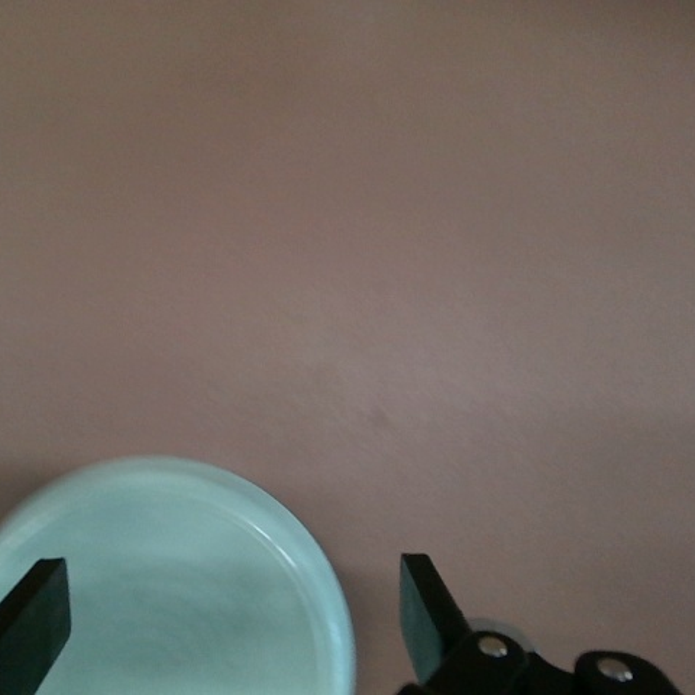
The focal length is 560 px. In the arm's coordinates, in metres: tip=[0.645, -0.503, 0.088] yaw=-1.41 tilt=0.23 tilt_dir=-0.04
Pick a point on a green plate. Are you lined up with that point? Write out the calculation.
Green plate: at (207, 594)
Where the gripper would land: (241, 517)
Gap right in the image ≈ -0.016 m
Gap up in the image ≈ -0.033 m
Image right, in the arm's axes = (cos(yaw), sin(yaw)) = (cos(-1.41), sin(-1.41)) = (0.160, -0.987)
Image up, in the arm's axes = (-sin(yaw), cos(yaw)) = (0.987, 0.160)
Move = gap right × image right + gap up × image up = -0.016 × (0.160, -0.987) + (-0.033) × (0.987, 0.160) = (-0.035, 0.011) m
Goal = tip + move = (0.645, -0.503) + (-0.035, 0.011) = (0.610, -0.492) m
Distance to move = √((-0.035)² + 0.011²) = 0.037 m
Lined up (within 0.02 m)? 0.037 ≥ 0.02, so no
